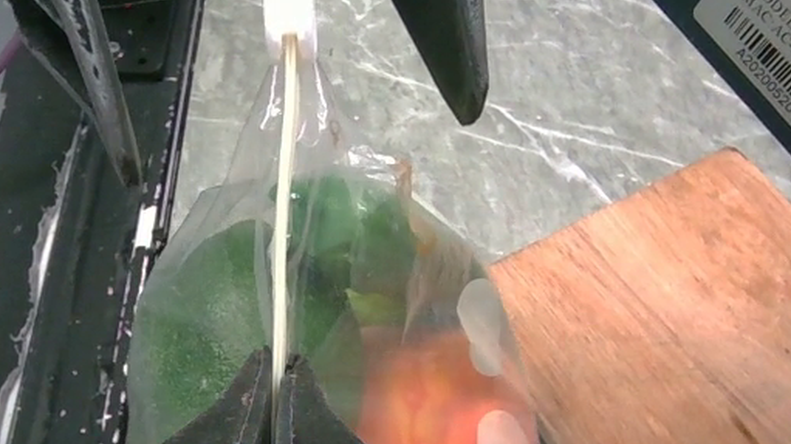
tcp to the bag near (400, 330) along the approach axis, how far 1.9 cm.
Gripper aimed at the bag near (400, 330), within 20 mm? No.
